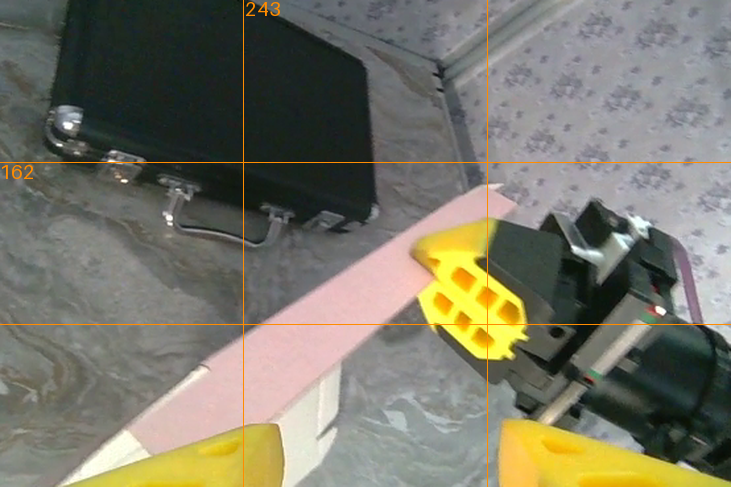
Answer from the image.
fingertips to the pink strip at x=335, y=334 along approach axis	0.091 meters.
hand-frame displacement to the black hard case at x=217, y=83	Left 0.150 meters, up 0.013 meters, forward 0.401 meters.
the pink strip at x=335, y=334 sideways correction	Left 0.019 meters.
